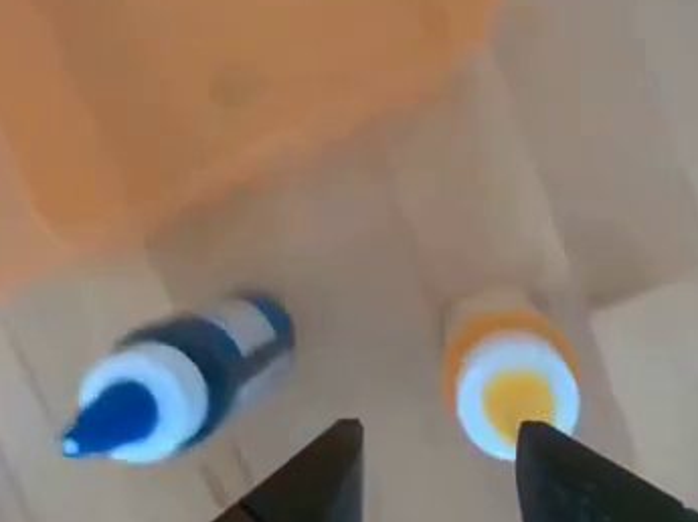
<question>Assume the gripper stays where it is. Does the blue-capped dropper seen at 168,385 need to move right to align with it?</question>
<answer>yes</answer>
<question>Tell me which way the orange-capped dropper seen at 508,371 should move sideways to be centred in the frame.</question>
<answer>left</answer>
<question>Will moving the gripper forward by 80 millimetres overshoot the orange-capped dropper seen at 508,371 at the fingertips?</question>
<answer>yes</answer>
